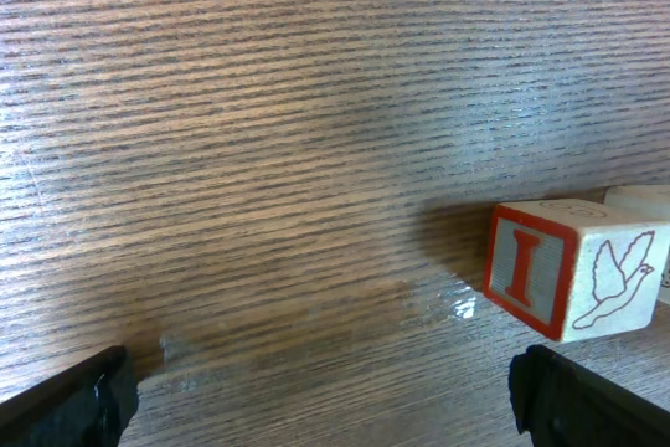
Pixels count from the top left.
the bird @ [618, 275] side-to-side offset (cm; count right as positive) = 7.1
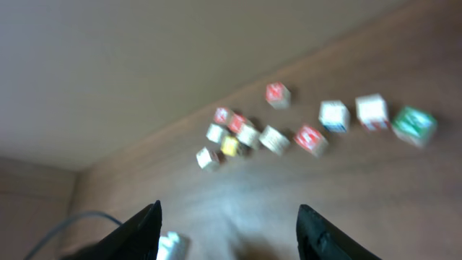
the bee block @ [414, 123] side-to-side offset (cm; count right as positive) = 21.7
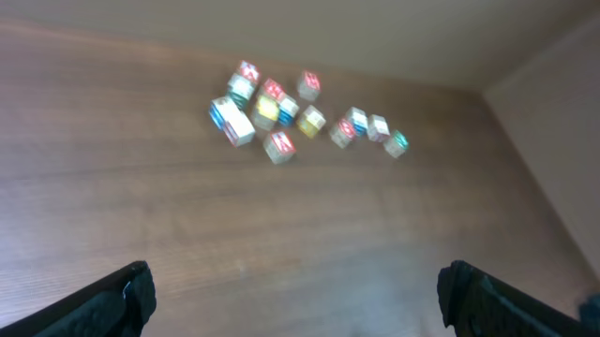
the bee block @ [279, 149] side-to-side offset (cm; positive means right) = -3.2
